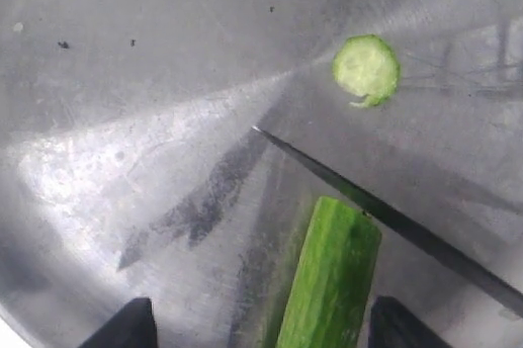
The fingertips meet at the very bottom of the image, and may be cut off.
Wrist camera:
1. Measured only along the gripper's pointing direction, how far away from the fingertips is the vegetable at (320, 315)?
Approx. 0.6 inches.
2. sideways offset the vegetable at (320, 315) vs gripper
Right 0.6 inches.
